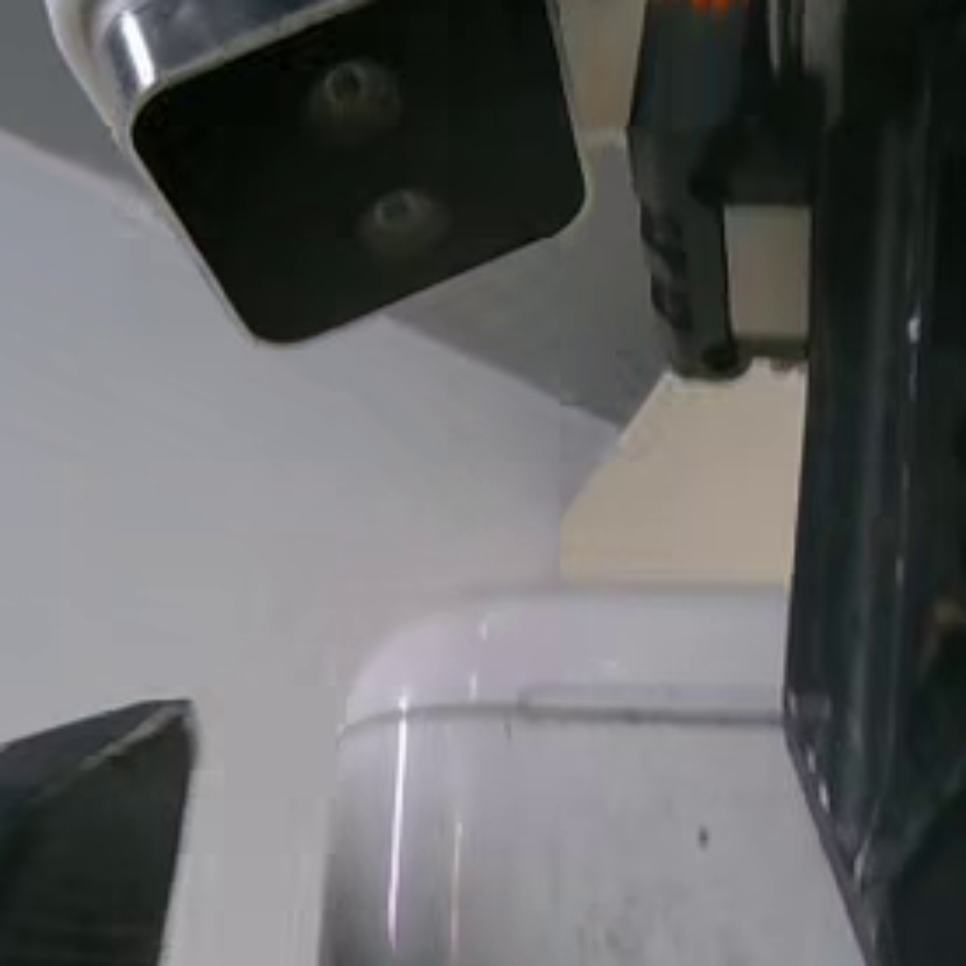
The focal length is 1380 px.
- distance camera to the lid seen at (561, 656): 8.9 centimeters
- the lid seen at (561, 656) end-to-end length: 2.8 centimeters
